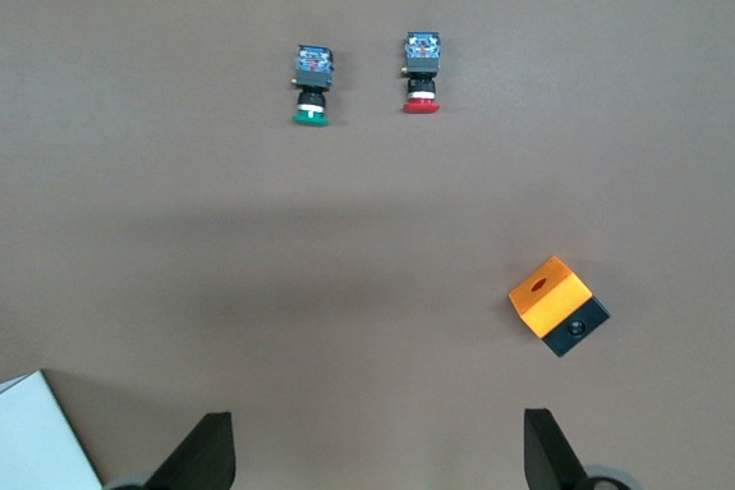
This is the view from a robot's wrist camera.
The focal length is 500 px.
Please say distance from gripper finger tip until the orange-and-black block at (552, 301).
A. 61.0 cm B. 38.3 cm
-> B
